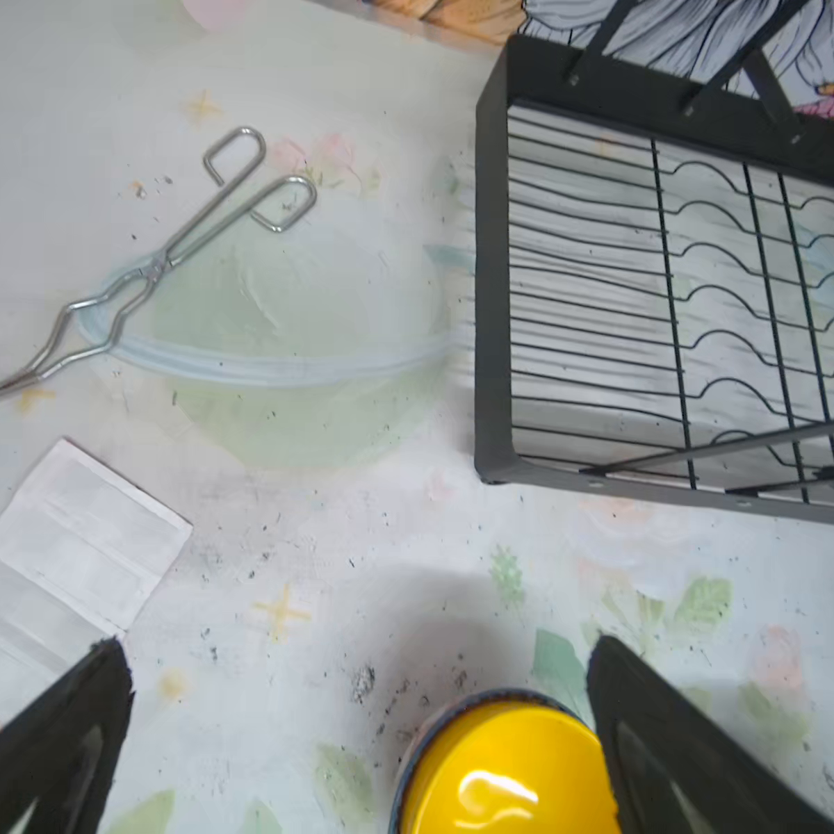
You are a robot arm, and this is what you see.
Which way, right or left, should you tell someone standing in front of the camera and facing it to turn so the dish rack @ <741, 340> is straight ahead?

left

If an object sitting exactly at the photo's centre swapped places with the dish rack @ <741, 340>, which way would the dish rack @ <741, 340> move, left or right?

left

